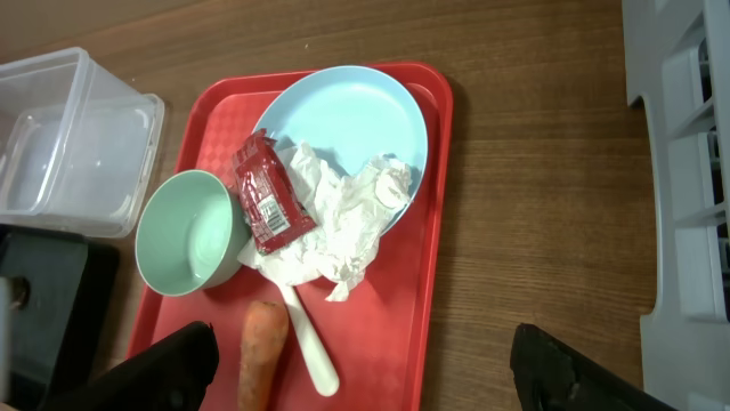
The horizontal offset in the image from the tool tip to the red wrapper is 0.07 m to the left.
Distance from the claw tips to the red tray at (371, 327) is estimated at 0.22 m.
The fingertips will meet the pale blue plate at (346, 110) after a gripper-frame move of 0.02 m to the left, 0.00 m up and 0.30 m forward.
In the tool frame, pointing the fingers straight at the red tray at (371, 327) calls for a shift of 0.01 m to the right and 0.15 m down.
